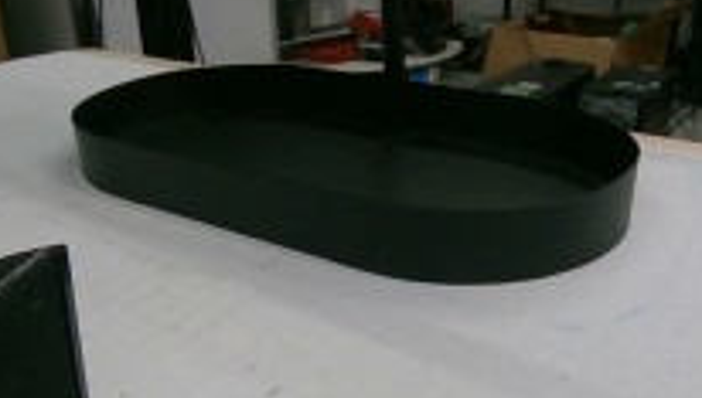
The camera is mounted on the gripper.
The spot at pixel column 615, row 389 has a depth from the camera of 0.21 m.
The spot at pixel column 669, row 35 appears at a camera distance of 2.65 m.
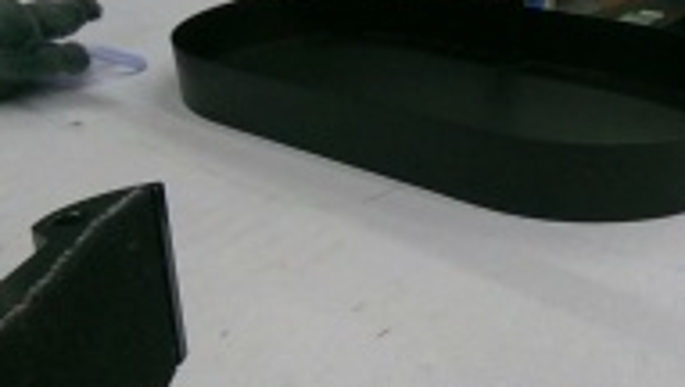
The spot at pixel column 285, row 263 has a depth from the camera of 0.25 m.
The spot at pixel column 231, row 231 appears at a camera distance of 0.28 m.
